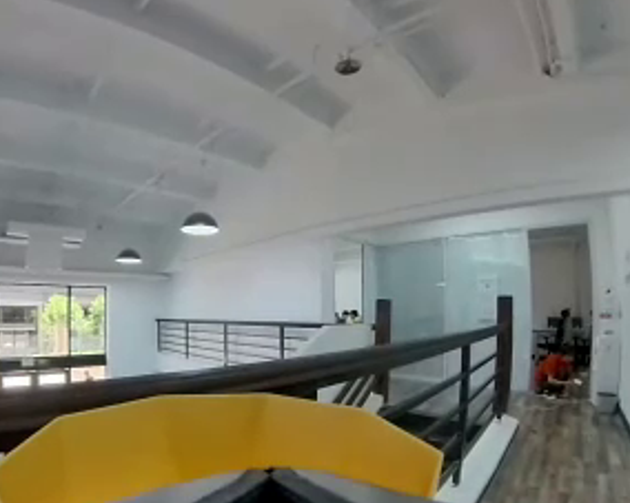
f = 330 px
(1) What's the camera's distance to point (455, 202)? [m] Leave out the unit.
Solution: 3.75
(2) I'm wondering how far point (147, 114) is from point (555, 145). [m] Leave out the unit.
Solution: 4.53
(3) So is point (147, 114) further from the camera than 9 m, would you say? Write 1 for yes and 0 for no.
Solution: 0
(4) Can you tell how far point (435, 107) is from the camera? [m] Leave out the unit.
Solution: 3.90
(5) What is the distance between the camera and point (442, 111)? [m] Leave out the unit.
Solution: 3.87
